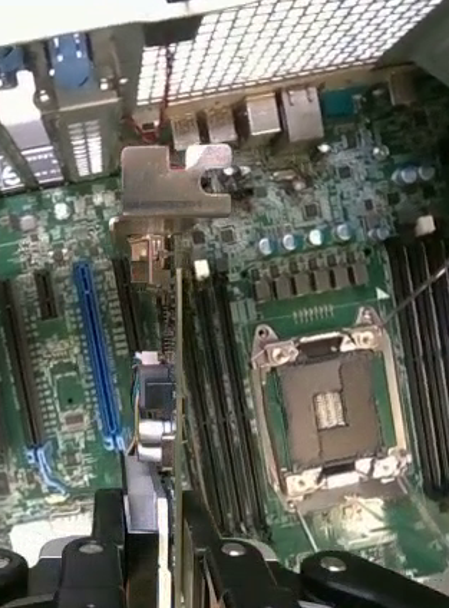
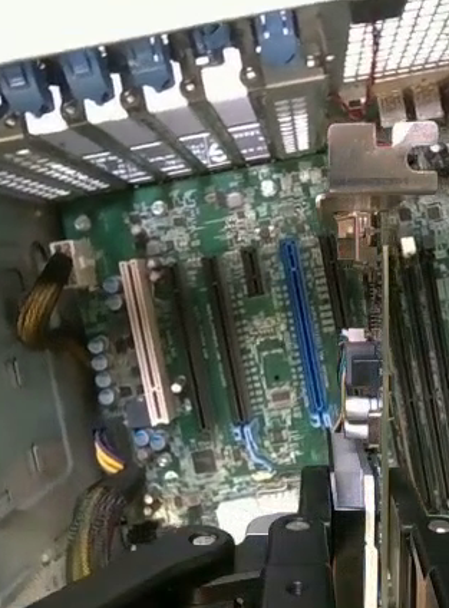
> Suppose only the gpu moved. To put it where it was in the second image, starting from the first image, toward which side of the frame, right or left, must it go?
Right
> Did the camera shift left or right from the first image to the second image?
Left
